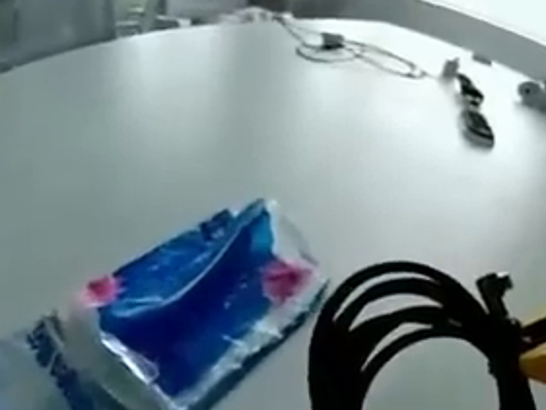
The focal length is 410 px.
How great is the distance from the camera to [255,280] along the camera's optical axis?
250 millimetres

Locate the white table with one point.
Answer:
(170, 127)

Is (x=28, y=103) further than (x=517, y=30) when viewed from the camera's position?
No

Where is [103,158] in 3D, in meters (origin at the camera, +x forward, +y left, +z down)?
(0.386, 0.168, -0.052)

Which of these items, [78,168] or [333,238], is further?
[78,168]

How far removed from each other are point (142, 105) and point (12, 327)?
1.155 feet

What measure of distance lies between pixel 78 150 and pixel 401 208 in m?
0.328

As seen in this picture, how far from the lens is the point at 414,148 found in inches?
18.40

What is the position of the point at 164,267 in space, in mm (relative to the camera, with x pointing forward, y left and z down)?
(259, 71, 37)

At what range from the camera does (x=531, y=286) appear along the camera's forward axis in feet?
0.916

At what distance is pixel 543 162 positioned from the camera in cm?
52.2

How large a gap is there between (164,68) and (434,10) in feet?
5.430

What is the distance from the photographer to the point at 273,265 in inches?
10.24

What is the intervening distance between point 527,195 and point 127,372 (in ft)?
1.457

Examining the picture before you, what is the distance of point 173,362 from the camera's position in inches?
7.70

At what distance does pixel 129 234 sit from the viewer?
0.292 m

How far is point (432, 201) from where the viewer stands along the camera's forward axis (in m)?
0.368

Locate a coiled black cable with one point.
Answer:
(422, 379)

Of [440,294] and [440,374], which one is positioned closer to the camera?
[440,294]
